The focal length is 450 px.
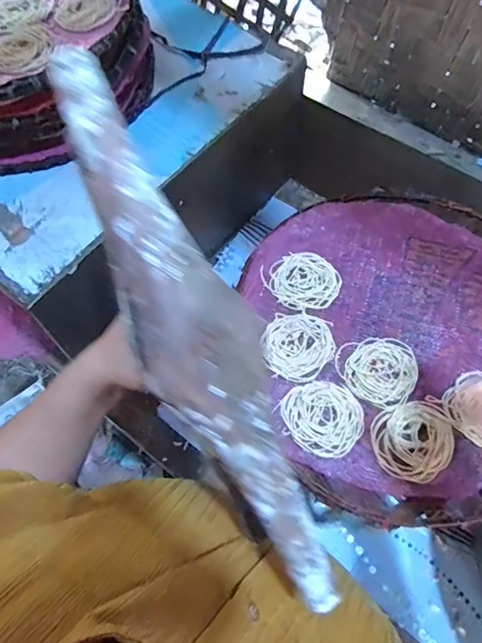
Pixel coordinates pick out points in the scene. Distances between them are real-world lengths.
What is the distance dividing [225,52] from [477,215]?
41.6 cm

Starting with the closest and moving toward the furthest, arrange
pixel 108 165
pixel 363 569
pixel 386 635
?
pixel 108 165 → pixel 386 635 → pixel 363 569

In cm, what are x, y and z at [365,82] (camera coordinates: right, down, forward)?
(22.6, -43.5, 82.3)

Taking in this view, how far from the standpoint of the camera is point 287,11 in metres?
0.73

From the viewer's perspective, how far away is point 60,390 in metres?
0.36

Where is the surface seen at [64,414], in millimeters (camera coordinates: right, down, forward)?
(-141, 74, 360)

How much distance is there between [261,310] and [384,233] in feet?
0.61

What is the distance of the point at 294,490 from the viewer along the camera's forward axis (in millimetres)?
253

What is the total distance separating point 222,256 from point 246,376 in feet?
1.82

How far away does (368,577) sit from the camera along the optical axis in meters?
0.57

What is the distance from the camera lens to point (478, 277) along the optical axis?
524 millimetres

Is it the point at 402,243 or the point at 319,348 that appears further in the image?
the point at 402,243

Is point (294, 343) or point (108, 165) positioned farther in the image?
point (294, 343)

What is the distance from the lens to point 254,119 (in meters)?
0.64

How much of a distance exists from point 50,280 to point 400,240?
404mm

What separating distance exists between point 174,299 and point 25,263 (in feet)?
1.10

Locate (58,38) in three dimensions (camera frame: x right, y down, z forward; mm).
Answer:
(-208, -323, 516)

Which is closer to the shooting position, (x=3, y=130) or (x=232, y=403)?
(x=232, y=403)

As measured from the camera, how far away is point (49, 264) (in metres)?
0.49

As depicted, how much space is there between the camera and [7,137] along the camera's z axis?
0.53 meters

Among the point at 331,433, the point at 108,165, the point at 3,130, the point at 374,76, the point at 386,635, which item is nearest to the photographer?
the point at 108,165

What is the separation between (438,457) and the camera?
1.410ft

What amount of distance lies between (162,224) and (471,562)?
594 millimetres
